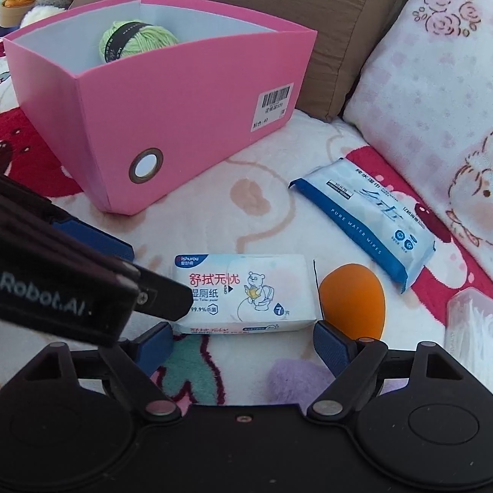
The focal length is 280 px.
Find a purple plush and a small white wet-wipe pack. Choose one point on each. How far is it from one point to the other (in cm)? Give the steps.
Purple plush: at (292, 383), depth ≈ 11.9 cm
Small white wet-wipe pack: at (242, 292), depth ≈ 15.1 cm
Gap across the image ≈ 4.5 cm
Depth gap = 15.1 − 11.9 = 3.2 cm
Total distance = √(gap across the image² + depth gap²) = √(4.5² + 3.2²) = 5.5 cm
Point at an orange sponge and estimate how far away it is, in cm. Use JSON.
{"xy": [354, 298], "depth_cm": 15.0}
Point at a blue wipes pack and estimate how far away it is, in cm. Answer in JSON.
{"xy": [364, 220], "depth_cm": 19.5}
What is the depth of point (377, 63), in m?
0.219
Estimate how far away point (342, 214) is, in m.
0.202
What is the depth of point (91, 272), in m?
0.064
